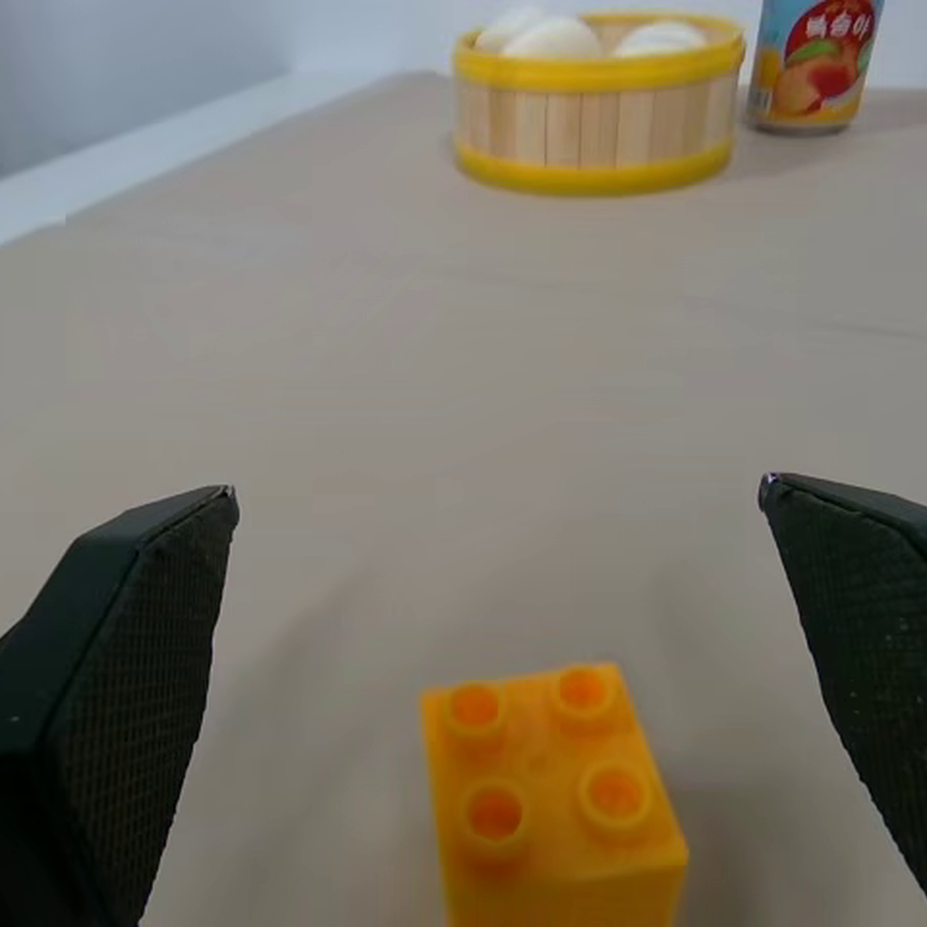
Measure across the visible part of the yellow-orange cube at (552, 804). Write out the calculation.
True size ≈ 3.3 cm
Opposite edges: (433, 820), (665, 790)
Apparent size = √((665 - 433)² + (820 - 790)²) = 234 px
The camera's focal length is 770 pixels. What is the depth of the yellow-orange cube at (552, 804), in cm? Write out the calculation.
Distance = focal length · true size / apparent size = 770 · 3.3 / 234 = 10.9 cm
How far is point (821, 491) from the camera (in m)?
0.091
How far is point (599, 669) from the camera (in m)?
0.124
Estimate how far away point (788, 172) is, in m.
0.431
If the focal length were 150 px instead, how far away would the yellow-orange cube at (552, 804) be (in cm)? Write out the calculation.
Distance = focal length · true size / apparent size = 150 · 3.3 / 234 = 2.1 cm
